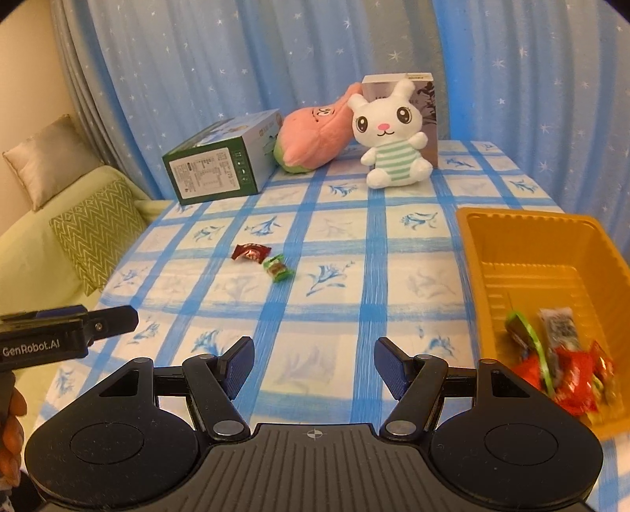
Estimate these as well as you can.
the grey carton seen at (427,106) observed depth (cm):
45
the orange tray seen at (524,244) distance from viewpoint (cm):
30
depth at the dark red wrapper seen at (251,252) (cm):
42
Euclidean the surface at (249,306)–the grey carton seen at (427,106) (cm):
46
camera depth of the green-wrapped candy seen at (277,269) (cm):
38
